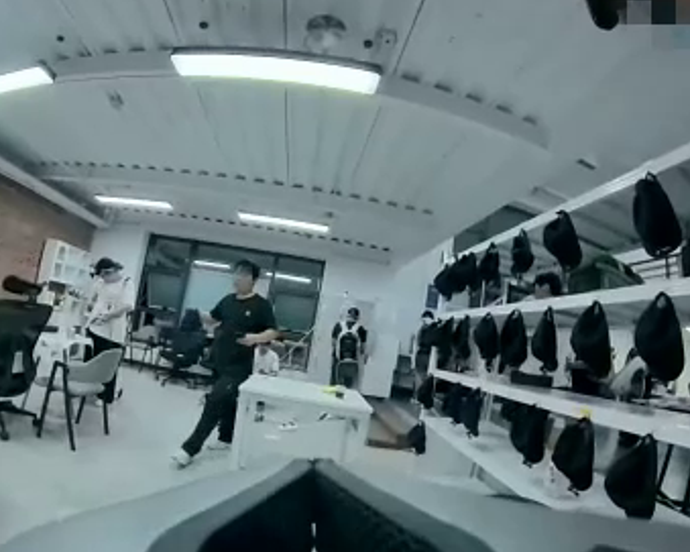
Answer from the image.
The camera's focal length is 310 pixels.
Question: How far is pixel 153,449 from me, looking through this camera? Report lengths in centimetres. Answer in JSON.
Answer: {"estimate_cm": 191.8}

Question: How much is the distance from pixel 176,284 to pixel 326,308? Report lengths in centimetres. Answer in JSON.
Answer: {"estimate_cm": 243.3}

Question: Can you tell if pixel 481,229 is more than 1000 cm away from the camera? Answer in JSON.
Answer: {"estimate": false}

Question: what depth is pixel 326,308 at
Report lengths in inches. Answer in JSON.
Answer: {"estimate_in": 184.5}

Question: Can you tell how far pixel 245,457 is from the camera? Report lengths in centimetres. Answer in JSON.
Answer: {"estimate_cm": 212.8}

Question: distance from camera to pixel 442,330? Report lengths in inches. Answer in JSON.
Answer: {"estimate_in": 82.7}

